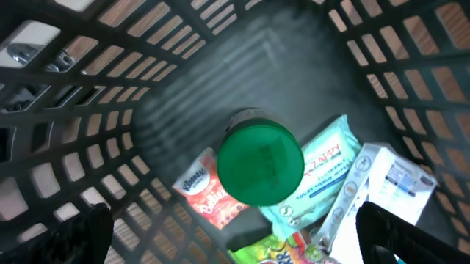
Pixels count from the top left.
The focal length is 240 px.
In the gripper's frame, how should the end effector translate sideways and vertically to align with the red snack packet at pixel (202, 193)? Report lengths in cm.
left by 3.4 centimetres, down by 9.0 centimetres
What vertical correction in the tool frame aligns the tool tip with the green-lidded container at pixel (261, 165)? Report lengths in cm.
down by 2.5 centimetres
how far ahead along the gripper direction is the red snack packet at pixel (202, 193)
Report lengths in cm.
approximately 11.9 centimetres
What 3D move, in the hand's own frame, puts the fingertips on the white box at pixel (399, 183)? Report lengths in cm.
right by 15.7 centimetres, down by 7.1 centimetres, forward by 11.0 centimetres
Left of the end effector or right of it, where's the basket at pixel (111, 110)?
left
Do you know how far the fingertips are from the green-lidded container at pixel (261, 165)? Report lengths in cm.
approximately 8.0 centimetres
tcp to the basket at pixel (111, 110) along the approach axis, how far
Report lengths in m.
approximately 0.128 metres
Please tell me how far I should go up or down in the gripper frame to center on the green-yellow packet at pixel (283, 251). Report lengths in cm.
down by 15.8 centimetres
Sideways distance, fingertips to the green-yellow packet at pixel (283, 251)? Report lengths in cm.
right by 5.1 centimetres
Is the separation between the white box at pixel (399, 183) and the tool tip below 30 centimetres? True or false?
true
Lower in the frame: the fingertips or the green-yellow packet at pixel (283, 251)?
the green-yellow packet at pixel (283, 251)
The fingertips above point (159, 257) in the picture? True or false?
true
